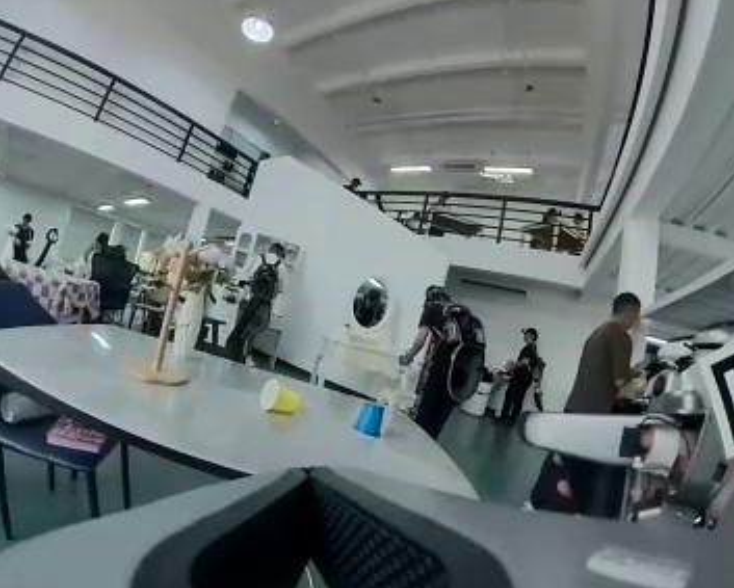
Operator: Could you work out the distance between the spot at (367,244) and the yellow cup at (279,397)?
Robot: 3.83 metres
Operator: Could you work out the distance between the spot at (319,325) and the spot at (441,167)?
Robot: 5.90 metres
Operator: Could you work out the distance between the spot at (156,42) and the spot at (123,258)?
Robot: 3.65 metres
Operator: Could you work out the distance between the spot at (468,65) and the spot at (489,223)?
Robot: 2.91 metres
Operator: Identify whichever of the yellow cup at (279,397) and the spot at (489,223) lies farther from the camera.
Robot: The spot at (489,223)
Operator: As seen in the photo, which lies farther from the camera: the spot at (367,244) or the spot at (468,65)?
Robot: The spot at (468,65)
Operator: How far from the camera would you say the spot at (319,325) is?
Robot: 4.41 metres
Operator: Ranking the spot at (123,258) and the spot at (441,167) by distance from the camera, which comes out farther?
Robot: The spot at (441,167)
